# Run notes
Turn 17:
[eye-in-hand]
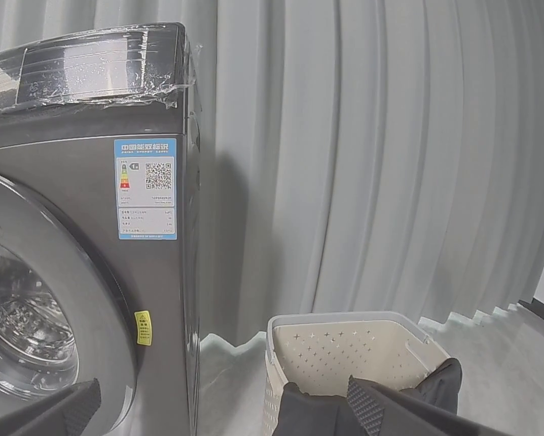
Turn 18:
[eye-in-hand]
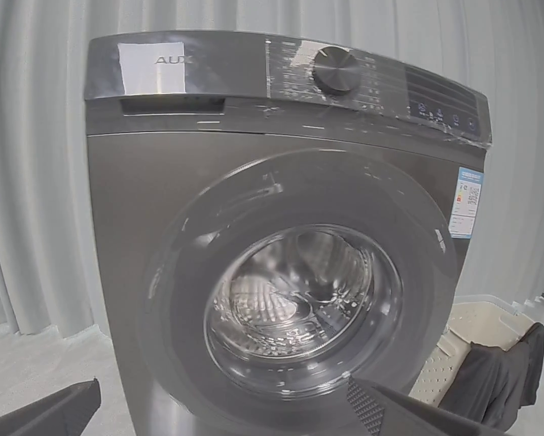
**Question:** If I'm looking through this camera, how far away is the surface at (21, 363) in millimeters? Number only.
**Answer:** 588

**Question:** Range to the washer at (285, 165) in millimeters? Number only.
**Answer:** 296

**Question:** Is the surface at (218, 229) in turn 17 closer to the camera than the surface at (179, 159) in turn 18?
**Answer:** nope

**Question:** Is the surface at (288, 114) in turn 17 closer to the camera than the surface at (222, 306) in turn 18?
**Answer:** nope

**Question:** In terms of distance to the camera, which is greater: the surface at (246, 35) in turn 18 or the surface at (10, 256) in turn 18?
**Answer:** surface at (10, 256) in turn 18

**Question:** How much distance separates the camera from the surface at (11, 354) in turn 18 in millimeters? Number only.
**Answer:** 609

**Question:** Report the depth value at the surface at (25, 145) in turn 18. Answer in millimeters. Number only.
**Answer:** 636

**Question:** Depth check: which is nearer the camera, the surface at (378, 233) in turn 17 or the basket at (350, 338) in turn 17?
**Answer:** basket at (350, 338) in turn 17

